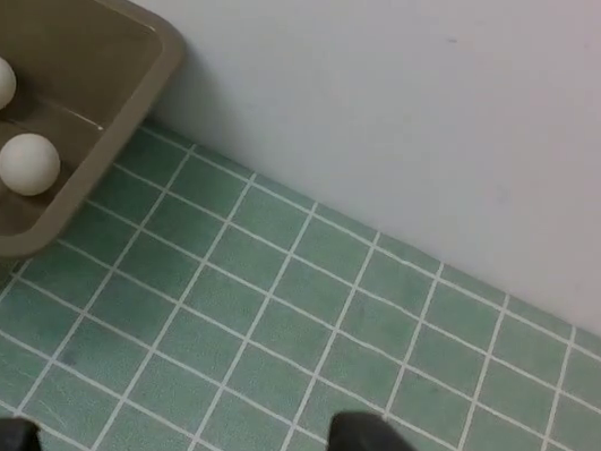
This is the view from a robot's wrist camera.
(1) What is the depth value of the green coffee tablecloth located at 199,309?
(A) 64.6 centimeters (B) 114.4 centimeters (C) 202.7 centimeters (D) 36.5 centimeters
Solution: A
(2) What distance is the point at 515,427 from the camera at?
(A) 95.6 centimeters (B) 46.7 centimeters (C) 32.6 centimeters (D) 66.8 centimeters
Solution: D
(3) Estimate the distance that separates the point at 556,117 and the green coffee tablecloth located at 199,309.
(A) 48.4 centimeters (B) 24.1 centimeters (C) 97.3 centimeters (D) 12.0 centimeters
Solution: B
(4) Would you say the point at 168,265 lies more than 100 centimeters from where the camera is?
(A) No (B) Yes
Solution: A
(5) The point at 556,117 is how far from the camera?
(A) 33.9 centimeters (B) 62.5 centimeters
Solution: B
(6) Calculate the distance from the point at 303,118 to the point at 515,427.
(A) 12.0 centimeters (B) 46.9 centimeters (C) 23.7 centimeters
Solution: C
